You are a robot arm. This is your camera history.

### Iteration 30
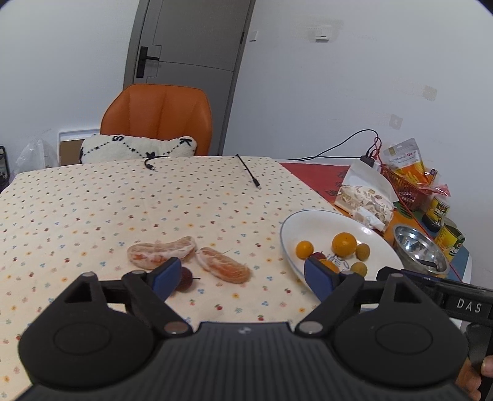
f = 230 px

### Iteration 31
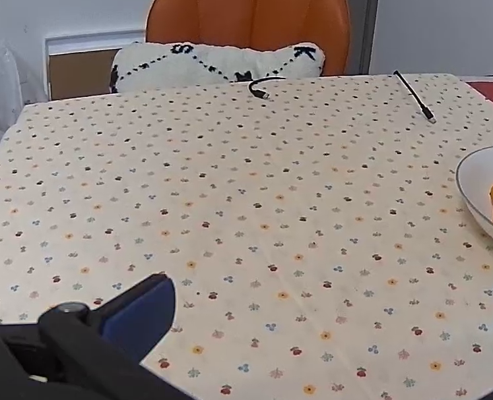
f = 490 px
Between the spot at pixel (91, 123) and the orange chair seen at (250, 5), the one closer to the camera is the spot at pixel (91, 123).
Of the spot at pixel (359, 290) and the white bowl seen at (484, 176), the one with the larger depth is the white bowl seen at (484, 176).
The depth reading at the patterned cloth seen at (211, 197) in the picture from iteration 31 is 0.48 metres.
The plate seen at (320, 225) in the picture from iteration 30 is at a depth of 0.37 metres.
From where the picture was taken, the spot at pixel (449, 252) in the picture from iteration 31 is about 0.40 metres away.
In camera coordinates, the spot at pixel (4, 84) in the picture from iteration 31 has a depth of 1.53 metres.
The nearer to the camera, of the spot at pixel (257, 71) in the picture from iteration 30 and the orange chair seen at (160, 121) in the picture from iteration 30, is the orange chair seen at (160, 121) in the picture from iteration 30.
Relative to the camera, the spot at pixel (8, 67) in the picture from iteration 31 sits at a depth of 1.53 metres.
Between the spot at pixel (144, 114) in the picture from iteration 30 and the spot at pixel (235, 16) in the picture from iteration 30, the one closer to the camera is the spot at pixel (144, 114) in the picture from iteration 30.
